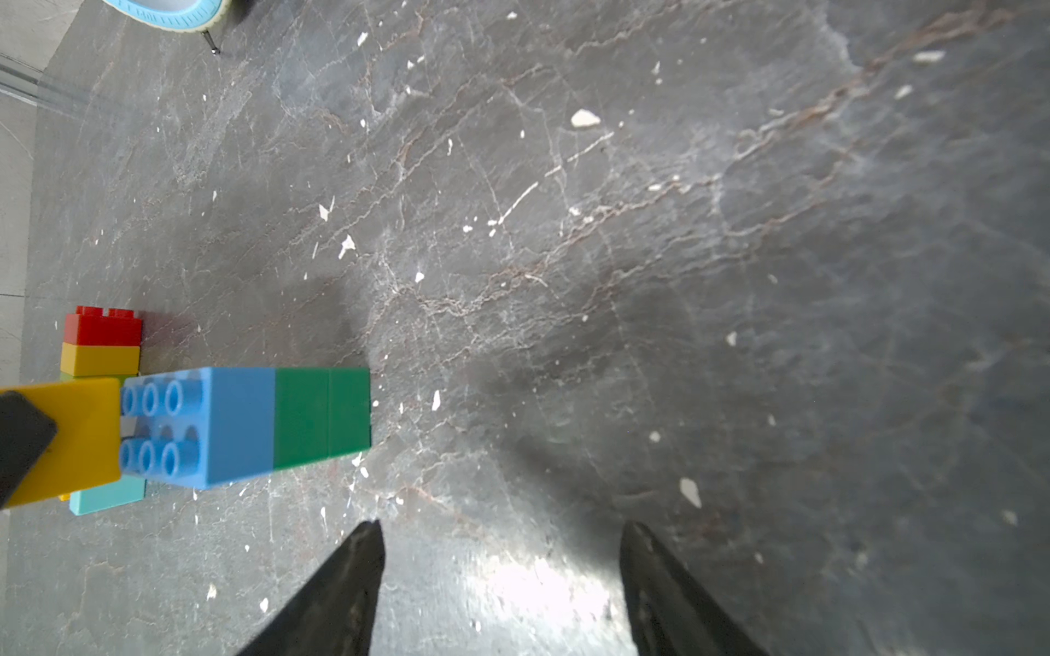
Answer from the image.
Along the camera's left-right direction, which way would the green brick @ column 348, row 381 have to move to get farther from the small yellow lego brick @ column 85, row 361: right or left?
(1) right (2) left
1
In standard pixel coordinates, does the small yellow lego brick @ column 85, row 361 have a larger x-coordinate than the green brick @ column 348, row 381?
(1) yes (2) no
2
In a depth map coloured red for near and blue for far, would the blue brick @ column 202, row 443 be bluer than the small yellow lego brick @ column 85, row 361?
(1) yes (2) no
2
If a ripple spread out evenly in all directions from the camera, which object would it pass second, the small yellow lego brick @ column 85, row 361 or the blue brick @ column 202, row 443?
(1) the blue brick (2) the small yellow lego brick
2
